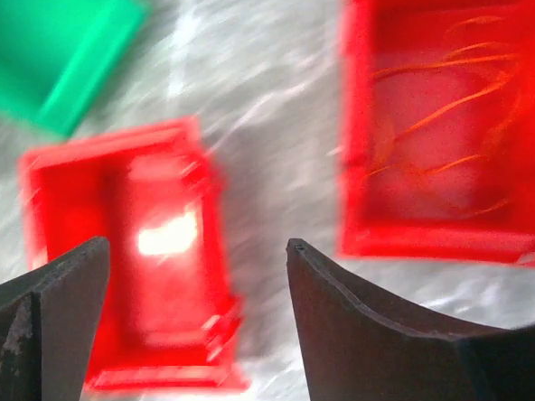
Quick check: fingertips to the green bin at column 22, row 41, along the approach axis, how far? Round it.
Around 25 cm.
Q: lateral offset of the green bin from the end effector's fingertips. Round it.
Left by 16 cm.
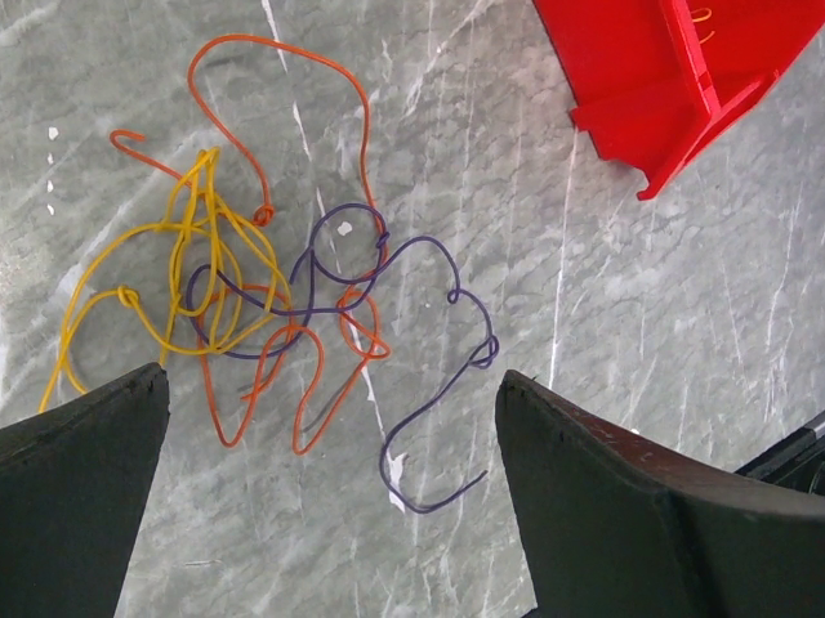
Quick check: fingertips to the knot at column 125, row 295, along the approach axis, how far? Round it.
Around 7 cm.
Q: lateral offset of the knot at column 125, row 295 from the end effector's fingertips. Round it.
Left by 9 cm.
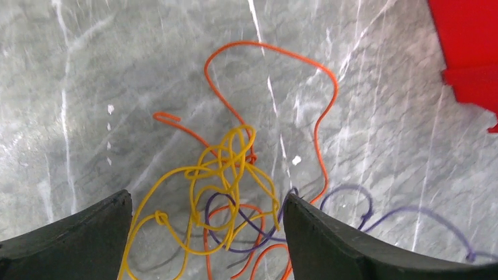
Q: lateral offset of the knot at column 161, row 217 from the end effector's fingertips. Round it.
Left by 3 cm.
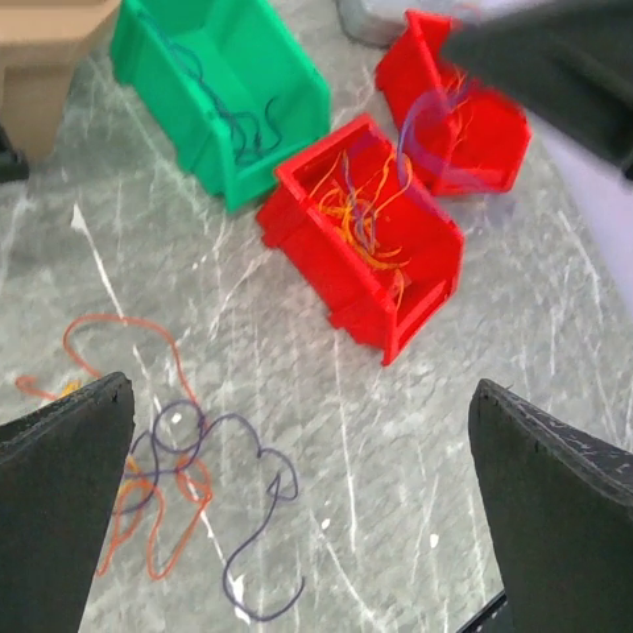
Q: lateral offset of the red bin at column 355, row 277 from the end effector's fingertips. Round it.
Right by 3 cm.
